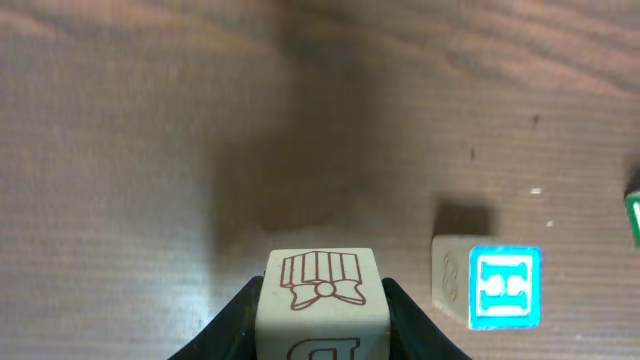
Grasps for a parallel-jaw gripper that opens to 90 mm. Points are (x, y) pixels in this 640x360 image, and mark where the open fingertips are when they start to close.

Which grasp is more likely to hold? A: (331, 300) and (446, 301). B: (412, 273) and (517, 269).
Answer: B

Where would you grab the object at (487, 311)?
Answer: [[390, 305], [536, 242]]

